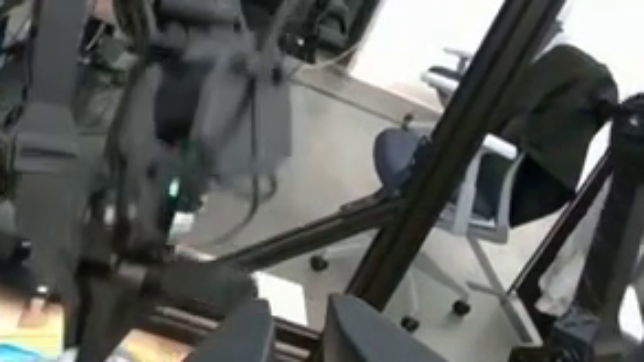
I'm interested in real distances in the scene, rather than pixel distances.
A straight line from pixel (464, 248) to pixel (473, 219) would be seventy-eight centimetres long.
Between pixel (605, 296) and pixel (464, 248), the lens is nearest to pixel (605, 296).
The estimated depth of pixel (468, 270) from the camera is three hundred forty-one centimetres.
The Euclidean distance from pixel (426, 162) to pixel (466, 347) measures two hundred twenty-seven centimetres.
